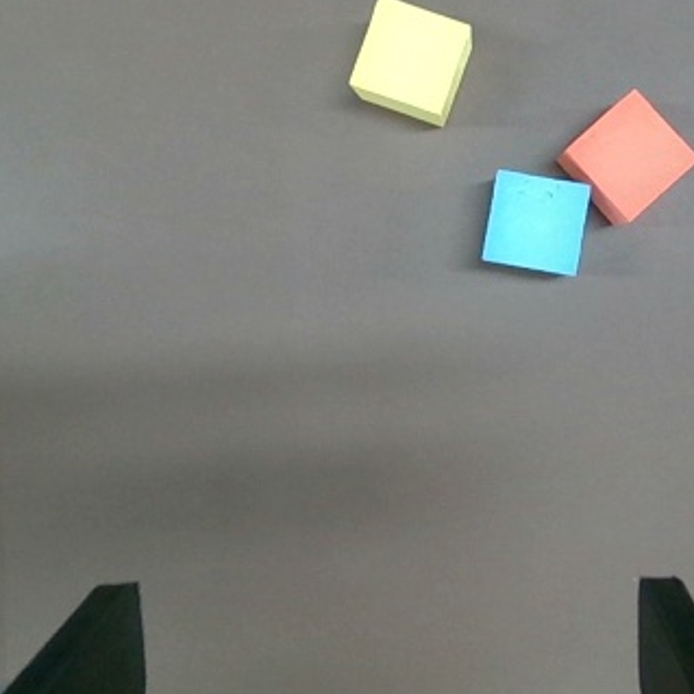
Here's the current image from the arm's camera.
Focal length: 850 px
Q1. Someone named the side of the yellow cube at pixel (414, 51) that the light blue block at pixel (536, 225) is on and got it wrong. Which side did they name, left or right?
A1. left

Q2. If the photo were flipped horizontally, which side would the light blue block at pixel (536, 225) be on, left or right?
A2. left

